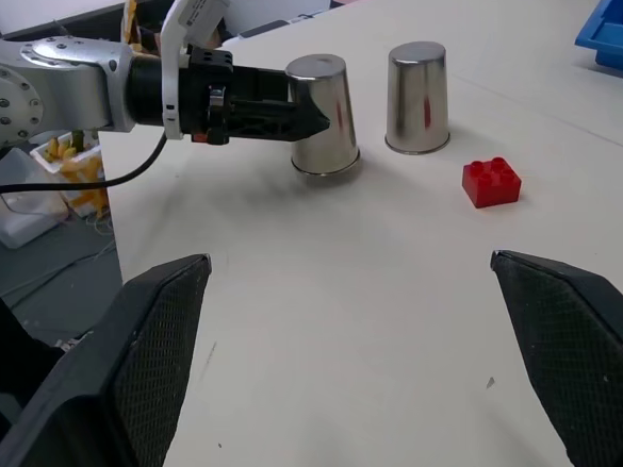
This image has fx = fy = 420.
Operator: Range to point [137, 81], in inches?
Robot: 11.0 inches
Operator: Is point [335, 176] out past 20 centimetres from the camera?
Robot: yes
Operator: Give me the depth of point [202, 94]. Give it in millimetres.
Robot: 278 millimetres
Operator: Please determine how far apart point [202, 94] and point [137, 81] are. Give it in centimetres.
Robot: 4.5 centimetres
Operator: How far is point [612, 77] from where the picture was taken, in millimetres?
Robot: 400 millimetres
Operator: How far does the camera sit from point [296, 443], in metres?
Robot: 0.197 metres
